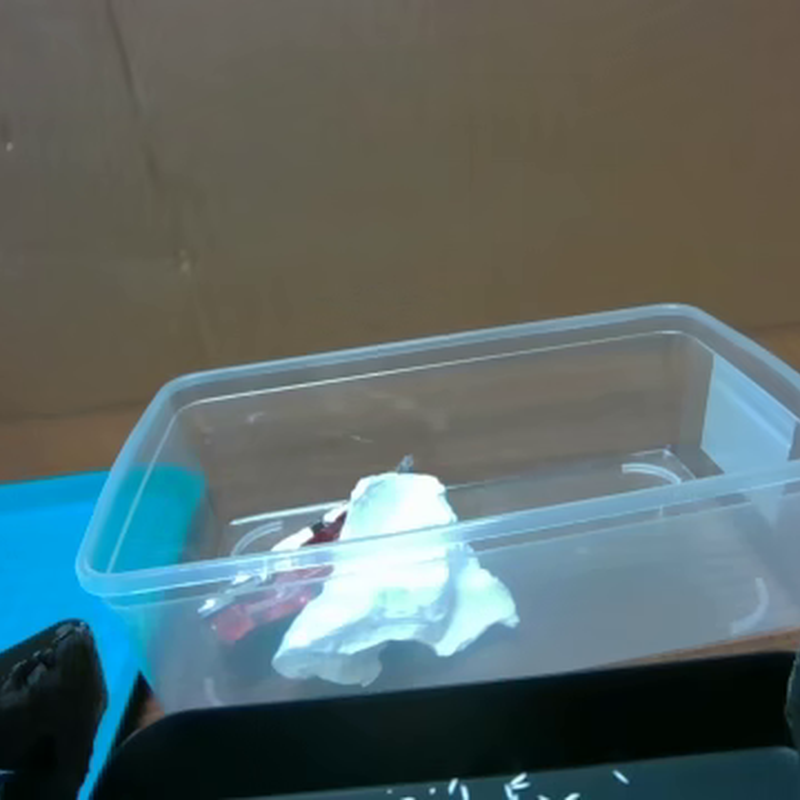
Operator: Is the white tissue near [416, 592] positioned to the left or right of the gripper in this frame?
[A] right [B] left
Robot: [B] left
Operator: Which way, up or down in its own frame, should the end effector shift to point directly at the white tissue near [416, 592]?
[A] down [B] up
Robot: [A] down
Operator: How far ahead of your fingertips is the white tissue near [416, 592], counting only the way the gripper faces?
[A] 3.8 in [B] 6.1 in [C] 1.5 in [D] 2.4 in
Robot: [B] 6.1 in
